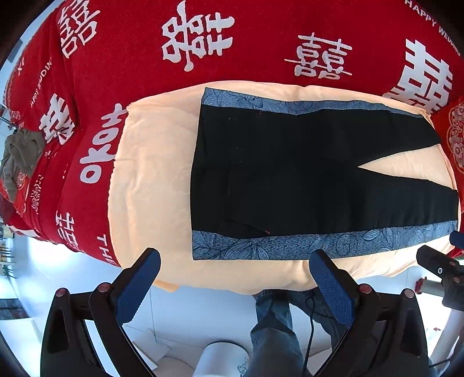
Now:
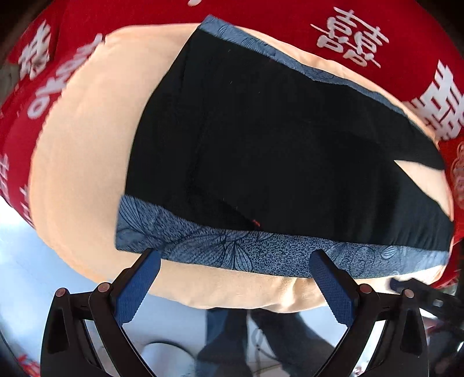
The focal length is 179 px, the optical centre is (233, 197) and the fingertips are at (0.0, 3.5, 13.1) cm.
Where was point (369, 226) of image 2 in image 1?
[345, 219]
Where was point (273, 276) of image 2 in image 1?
[284, 260]
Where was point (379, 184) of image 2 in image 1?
[350, 188]
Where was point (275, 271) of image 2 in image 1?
[283, 257]
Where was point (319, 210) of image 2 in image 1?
[304, 217]
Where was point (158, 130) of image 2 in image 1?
[203, 190]
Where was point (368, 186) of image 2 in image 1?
[340, 192]
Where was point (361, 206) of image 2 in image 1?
[336, 208]
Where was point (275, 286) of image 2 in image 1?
[288, 268]
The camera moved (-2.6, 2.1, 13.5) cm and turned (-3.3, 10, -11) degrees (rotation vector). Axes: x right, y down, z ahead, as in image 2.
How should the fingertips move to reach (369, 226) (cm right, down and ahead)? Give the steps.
Match in image 1: (345, 219)
Lens distortion: too large to triangulate
Depth ≈ 17.6 cm
Right of the camera ≈ 17.1 cm
Down from the camera ≈ 3.6 cm
From the fingertips = (right, down, depth) - fingertips = (17.1, 3.6, 17.6) - (0.0, 3.5, 13.1) = (17.1, 0.1, 4.5) cm
Between the fingers? no
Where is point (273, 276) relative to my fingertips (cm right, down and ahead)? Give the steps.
Match in image 1: (284, 260)
Lens distortion: small
With the camera's turn undone = (284, 260) rotated by (3.3, -10, 11) degrees = (240, 252)
Parallax in x = 240 - 273 = -33 px
Pixels from centre = 240 - 233 = 7 px
Depth = (focal length × move right - pixels from centre × move ahead) / parallax = (179 × (-2.6) - 7 × 13.5) / (-33) = (-465.4 - 94.5) / (-33) = -559.9 / (-33) = 17.0 cm
Right of the camera ≈ 4.2 cm
Down from the camera ≈ 8.1 cm
From the fingertips = (right, down, depth) - fingertips = (4.2, 8.1, 17.0) - (0.0, 3.5, 13.1) = (4.2, 4.6, 3.9) cm
Between the fingers? no
